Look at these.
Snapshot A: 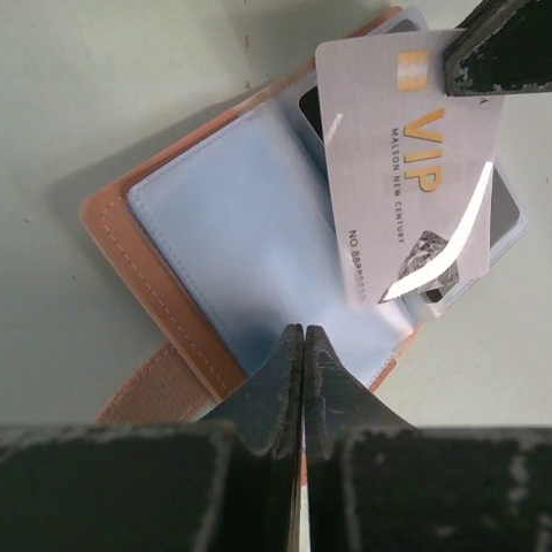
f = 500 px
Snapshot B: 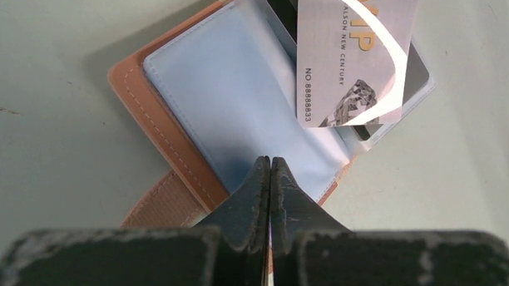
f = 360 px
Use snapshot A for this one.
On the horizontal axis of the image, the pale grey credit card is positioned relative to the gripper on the right.
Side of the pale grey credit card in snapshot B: right.
